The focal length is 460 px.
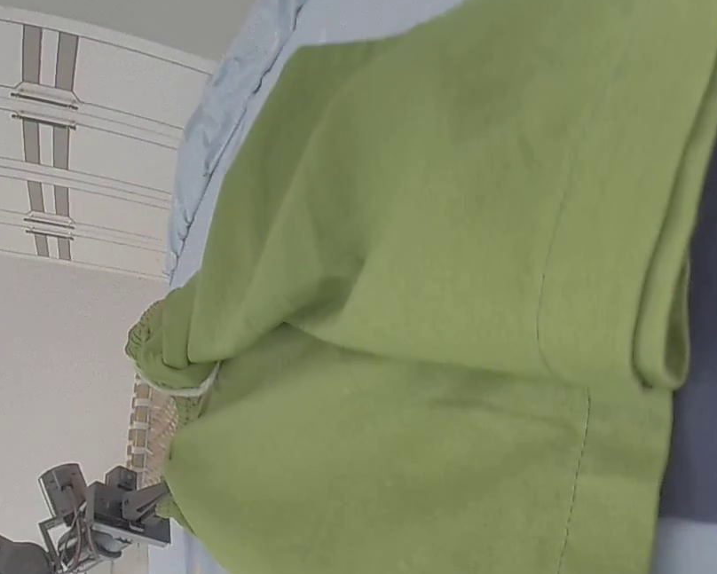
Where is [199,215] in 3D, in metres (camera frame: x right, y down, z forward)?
(-0.369, -0.173, 1.114)

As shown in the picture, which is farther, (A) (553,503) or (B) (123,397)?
(B) (123,397)

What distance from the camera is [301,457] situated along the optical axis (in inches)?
8.35

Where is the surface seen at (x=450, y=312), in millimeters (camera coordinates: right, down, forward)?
(23, 6, 118)

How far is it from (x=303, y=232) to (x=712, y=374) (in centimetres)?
16.5

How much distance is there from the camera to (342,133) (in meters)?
0.19

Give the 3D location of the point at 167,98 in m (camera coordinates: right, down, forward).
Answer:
(-0.642, -0.634, 1.556)

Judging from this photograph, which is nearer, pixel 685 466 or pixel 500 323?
pixel 685 466

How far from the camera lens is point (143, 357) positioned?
37.9cm

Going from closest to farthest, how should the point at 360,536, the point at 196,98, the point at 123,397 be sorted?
the point at 360,536
the point at 196,98
the point at 123,397

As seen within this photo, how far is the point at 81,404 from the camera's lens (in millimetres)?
2759

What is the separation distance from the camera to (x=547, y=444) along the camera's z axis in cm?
10.3

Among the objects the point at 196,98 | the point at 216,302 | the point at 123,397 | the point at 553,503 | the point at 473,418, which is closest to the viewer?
the point at 553,503

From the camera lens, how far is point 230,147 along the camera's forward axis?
2.891 ft

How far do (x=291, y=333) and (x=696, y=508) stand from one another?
0.23 meters

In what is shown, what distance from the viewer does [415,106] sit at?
0.16 meters

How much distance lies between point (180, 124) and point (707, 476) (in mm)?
1845

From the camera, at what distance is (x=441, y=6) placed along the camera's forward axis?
0.848ft

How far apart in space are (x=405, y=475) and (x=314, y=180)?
0.401ft

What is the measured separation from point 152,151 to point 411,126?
1.86 m

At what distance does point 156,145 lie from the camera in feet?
5.72

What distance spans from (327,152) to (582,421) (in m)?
0.14
